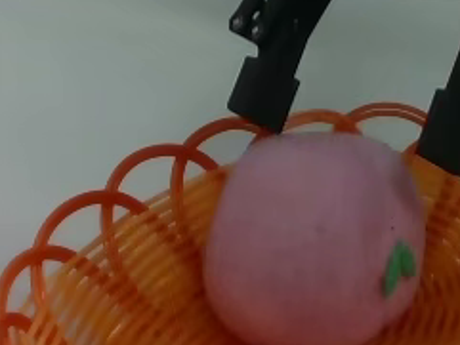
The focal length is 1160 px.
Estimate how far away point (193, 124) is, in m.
0.450
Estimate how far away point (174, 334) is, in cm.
31.2
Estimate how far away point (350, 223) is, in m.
0.296
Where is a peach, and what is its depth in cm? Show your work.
Pixel: (315, 244)
Endpoints: (205, 245), (424, 245)
Apparent span = 424 - 205 = 219 px
True span ≈ 5.9 cm
Depth = focal length · true span / apparent span = 1160 · 5.9 / 219 = 31.3 cm
